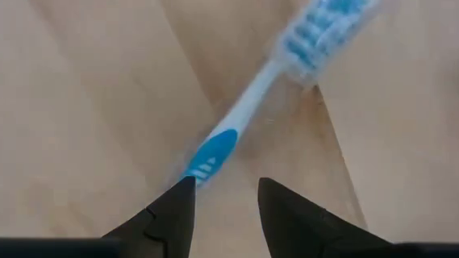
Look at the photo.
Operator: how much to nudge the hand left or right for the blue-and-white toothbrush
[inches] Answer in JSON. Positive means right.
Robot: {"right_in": 1.1}
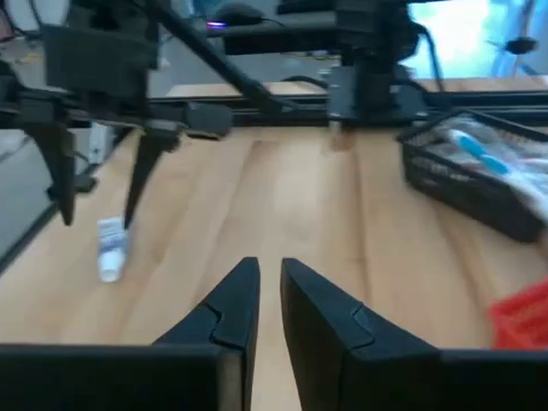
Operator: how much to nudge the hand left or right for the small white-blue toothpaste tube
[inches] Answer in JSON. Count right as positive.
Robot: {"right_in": -5.3}
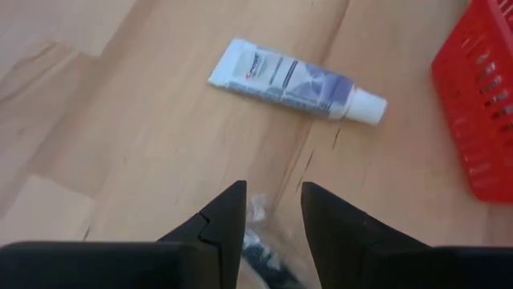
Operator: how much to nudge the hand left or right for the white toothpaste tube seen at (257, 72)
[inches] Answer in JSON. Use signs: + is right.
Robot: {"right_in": -0.3}
